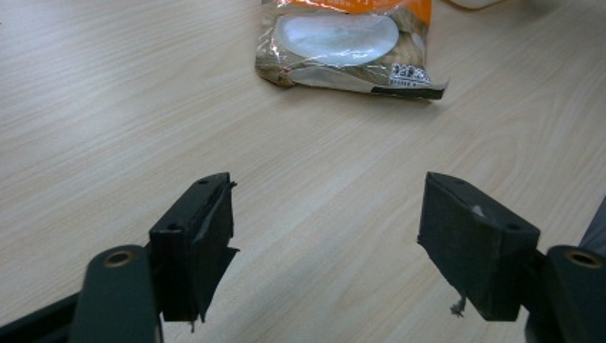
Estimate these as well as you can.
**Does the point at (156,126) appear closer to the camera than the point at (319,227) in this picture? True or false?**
False.

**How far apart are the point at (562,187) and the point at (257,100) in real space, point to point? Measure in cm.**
About 20.7cm.

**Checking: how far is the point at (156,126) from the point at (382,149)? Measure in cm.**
About 14.3cm.

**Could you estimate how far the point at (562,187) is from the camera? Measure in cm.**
About 19.6cm.

